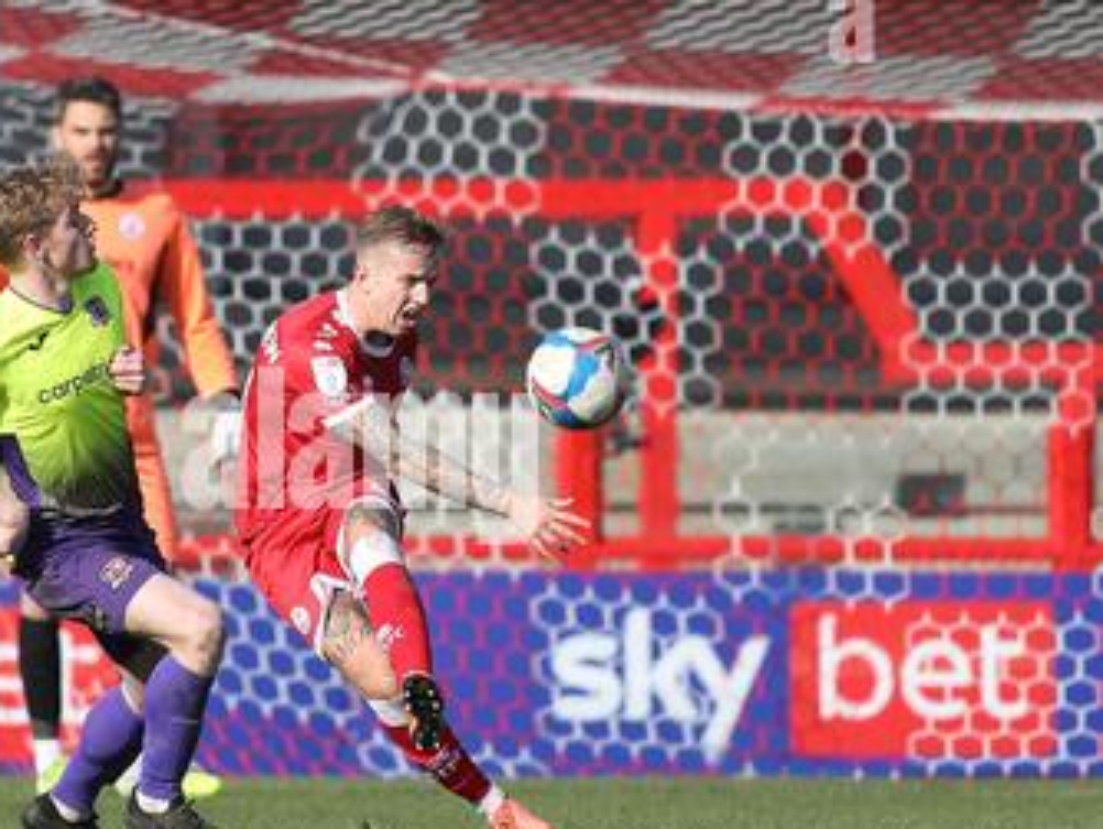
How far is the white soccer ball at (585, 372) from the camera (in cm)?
1671.9
